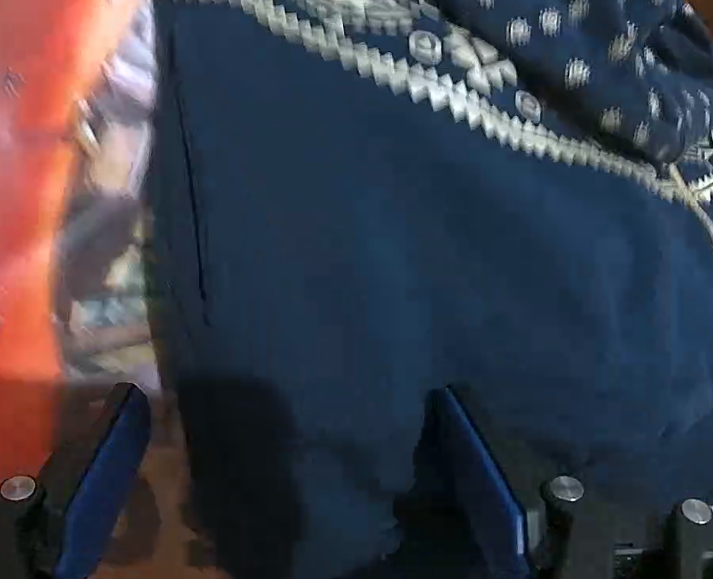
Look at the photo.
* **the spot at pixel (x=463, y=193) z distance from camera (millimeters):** 140
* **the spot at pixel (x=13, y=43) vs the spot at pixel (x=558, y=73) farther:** spot at pixel (x=558, y=73)
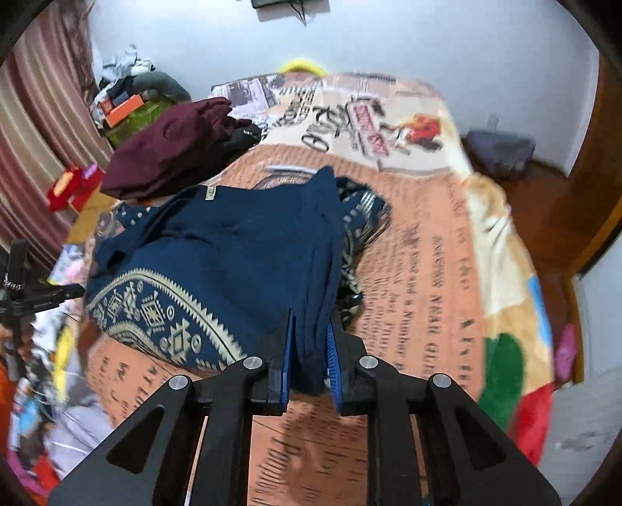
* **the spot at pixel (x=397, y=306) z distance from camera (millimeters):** 181
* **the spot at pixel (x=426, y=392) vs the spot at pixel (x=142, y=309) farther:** spot at pixel (x=142, y=309)
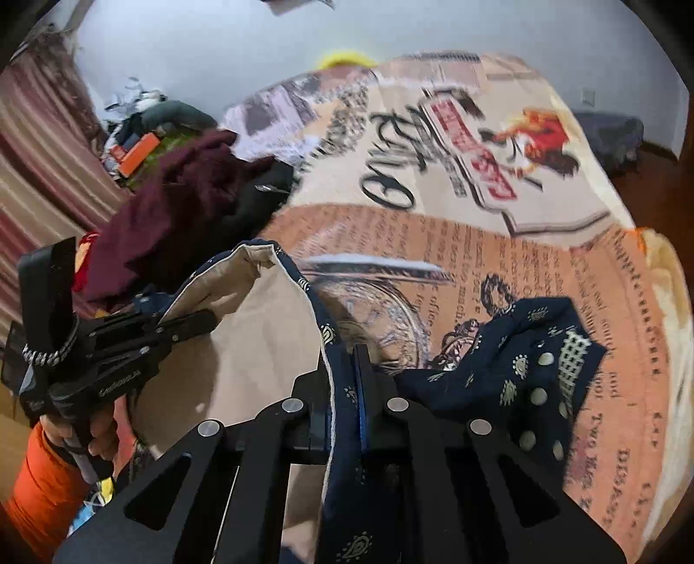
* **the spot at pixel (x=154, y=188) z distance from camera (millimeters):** 204
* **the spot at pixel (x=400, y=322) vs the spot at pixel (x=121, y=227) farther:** spot at pixel (x=121, y=227)
